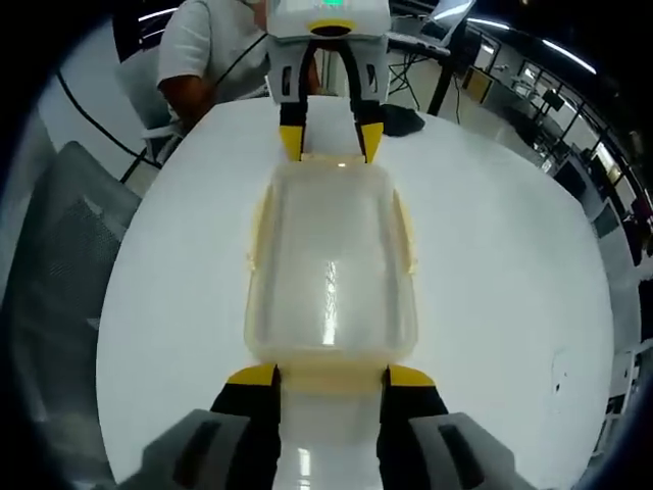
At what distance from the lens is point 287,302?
12.8cm

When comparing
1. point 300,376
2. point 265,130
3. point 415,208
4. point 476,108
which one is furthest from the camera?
point 476,108

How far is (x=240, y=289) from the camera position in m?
0.166

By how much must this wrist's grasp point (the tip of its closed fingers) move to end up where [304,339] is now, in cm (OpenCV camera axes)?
(-2.4, -0.9, -0.9)

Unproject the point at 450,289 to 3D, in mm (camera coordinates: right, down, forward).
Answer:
(114, 27, 174)

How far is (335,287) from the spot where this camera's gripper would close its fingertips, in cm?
3.9

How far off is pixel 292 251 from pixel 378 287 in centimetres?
6.1

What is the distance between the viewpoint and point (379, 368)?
0.106 meters

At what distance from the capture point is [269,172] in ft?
0.732

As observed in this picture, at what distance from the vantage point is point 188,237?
0.603 ft

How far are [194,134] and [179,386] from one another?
36.4 cm

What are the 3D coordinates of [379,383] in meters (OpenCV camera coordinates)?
(0.029, 0.069, 0.104)

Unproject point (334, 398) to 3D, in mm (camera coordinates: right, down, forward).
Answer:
(5, 101, 134)

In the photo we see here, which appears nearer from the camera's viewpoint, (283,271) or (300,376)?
(300,376)

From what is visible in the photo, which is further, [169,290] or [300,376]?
[169,290]

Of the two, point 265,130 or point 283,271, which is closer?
point 283,271

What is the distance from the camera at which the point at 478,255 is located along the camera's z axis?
19.1 cm

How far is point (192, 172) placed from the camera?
0.225 meters

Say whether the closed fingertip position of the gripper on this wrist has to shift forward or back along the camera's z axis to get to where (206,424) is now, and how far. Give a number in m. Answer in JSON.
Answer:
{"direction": "back", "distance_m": 0.082}

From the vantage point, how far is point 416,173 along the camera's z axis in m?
0.236

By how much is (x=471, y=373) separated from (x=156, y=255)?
0.328 metres

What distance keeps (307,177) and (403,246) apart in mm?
95

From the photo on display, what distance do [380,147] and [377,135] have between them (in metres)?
0.092

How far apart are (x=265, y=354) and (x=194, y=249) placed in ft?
0.423

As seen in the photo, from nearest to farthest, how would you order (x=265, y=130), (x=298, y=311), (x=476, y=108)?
(x=298, y=311) → (x=265, y=130) → (x=476, y=108)

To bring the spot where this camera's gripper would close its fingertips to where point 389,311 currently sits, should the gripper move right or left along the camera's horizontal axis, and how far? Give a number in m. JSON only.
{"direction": "right", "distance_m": 0.027}

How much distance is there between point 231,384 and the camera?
7.8 cm
